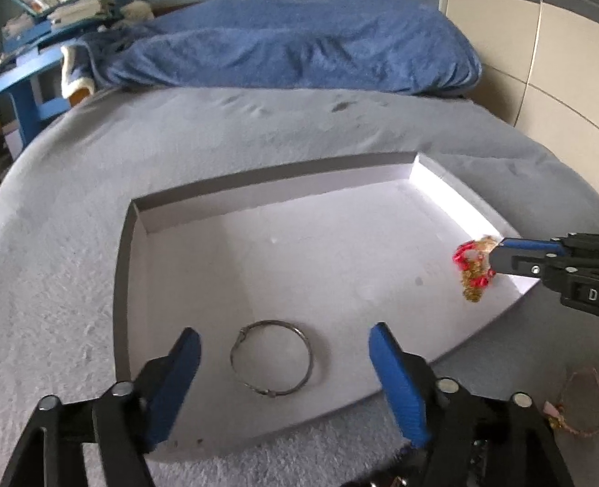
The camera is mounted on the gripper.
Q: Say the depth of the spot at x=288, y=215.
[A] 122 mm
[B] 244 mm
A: B
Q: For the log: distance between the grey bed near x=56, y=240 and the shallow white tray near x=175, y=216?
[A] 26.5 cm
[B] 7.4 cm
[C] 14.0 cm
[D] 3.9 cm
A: C
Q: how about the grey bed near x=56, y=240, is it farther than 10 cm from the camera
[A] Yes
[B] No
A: A
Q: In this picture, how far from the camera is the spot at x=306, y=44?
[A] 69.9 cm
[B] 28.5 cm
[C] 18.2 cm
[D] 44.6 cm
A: A
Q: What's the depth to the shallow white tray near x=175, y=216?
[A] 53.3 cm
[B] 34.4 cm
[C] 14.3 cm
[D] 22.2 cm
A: D
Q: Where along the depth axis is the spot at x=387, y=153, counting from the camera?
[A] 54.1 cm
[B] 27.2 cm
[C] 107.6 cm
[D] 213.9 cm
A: B
